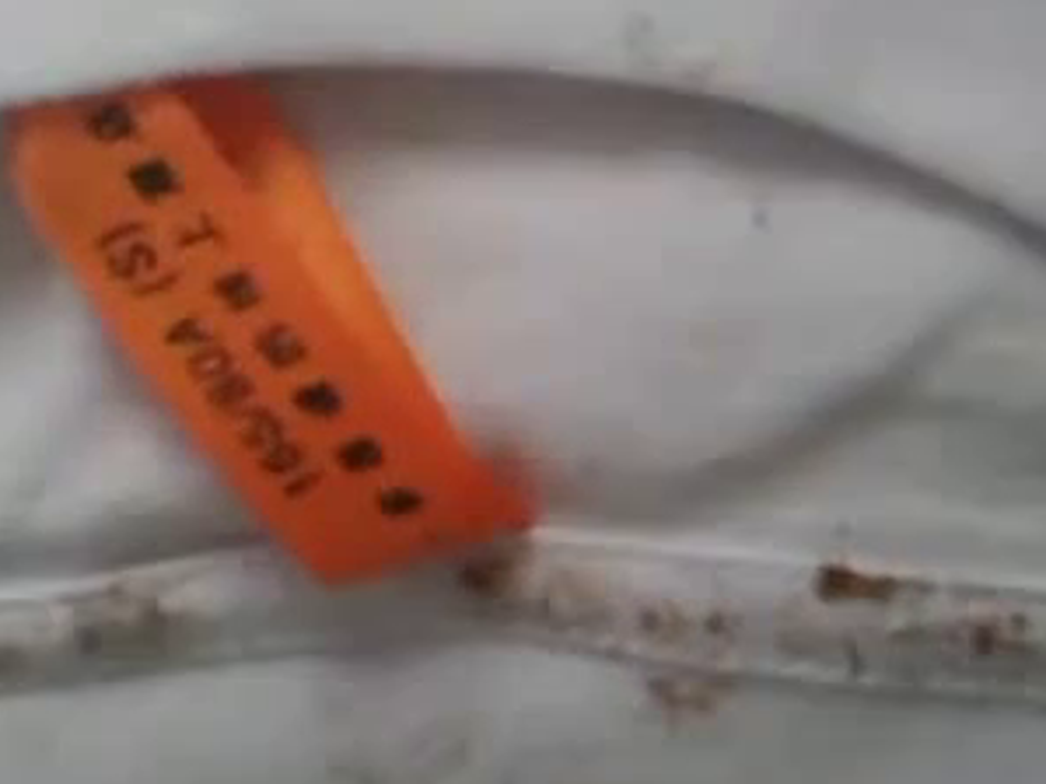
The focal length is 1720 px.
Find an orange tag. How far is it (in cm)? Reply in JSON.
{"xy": [180, 197], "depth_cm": 12.1}
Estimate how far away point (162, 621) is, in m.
0.139
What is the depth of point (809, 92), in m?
0.120
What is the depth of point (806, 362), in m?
0.126
